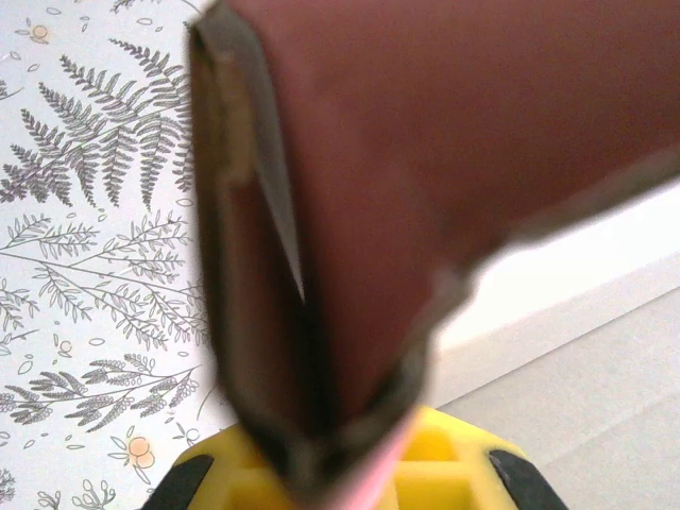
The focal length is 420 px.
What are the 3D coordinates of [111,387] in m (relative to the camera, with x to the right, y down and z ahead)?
(-0.127, 0.072, 0.224)

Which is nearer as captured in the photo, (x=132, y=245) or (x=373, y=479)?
(x=373, y=479)

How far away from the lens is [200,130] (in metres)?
0.237

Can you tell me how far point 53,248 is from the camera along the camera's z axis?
0.228 m

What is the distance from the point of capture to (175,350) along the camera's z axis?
228mm

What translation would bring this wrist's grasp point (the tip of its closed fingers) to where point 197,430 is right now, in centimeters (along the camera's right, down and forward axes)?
(-8.2, 6.2, 13.2)

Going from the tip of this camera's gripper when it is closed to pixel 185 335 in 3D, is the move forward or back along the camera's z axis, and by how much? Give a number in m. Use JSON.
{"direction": "forward", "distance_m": 0.135}

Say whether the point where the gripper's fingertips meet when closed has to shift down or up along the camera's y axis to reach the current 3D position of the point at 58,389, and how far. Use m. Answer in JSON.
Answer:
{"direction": "down", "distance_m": 0.038}

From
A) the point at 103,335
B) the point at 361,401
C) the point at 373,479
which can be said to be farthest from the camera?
the point at 103,335

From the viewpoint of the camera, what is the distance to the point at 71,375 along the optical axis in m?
0.224

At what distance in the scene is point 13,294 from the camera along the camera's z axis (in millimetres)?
225

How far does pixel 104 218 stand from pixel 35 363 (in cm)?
8.7

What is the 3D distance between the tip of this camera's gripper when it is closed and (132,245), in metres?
0.186

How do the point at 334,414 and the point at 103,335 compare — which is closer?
the point at 334,414

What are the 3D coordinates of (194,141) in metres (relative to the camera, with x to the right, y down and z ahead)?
(-0.085, -0.065, 0.237)

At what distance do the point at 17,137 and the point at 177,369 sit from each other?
0.521 feet

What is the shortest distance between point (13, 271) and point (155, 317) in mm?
82

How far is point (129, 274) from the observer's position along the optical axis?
0.229 meters

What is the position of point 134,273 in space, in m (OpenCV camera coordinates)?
(-0.117, 0.010, 0.229)

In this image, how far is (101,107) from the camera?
0.770 ft

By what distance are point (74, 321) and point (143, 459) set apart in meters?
0.084

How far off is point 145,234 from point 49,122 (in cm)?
8.4

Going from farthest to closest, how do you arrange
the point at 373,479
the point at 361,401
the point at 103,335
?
1. the point at 103,335
2. the point at 361,401
3. the point at 373,479

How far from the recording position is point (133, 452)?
223mm

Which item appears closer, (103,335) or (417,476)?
(417,476)

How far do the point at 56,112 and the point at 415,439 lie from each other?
0.265 m

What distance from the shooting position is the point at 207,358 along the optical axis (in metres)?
0.228
